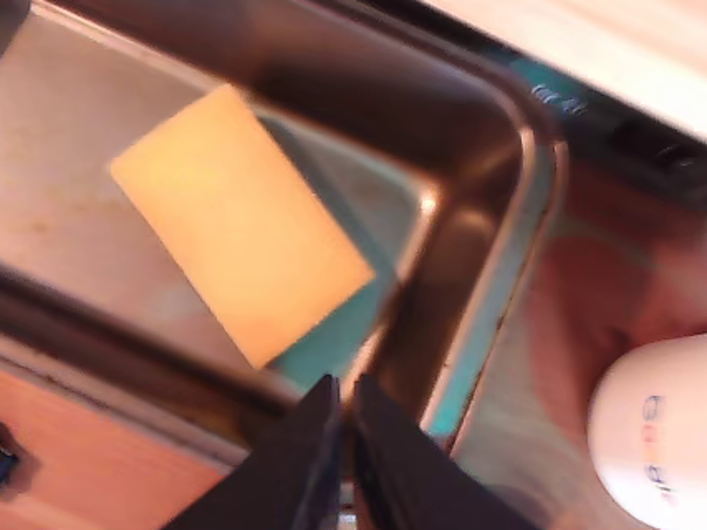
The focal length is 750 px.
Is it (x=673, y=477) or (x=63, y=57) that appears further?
(x=63, y=57)

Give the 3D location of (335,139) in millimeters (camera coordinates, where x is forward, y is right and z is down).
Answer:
(310, -8, -52)

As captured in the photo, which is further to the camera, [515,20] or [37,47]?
[37,47]

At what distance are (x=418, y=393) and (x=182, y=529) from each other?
6.60 inches

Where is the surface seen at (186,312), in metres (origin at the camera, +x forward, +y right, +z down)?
(0.287, -0.064, 0.018)

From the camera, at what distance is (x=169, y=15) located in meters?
0.28

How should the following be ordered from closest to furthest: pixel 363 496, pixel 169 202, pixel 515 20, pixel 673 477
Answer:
pixel 363 496
pixel 515 20
pixel 673 477
pixel 169 202

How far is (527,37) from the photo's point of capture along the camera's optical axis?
18.7 cm

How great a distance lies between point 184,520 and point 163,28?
0.818ft

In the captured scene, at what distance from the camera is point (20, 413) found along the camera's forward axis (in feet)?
0.91

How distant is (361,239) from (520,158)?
0.251 ft

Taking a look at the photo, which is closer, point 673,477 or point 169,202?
point 673,477

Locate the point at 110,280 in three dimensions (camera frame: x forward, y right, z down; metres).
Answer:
(0.286, -0.093, 0.006)

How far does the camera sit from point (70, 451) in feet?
0.91

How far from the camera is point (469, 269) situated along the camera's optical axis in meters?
0.26

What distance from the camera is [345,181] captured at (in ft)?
1.01

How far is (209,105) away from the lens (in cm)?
28.1

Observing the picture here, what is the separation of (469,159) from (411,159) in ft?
0.09

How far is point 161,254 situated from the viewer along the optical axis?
29.0 centimetres

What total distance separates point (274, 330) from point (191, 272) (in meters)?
0.04

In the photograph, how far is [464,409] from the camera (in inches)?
9.19

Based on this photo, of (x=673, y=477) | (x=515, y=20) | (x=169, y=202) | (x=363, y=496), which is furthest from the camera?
(x=169, y=202)

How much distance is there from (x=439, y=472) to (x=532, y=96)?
7.38 inches
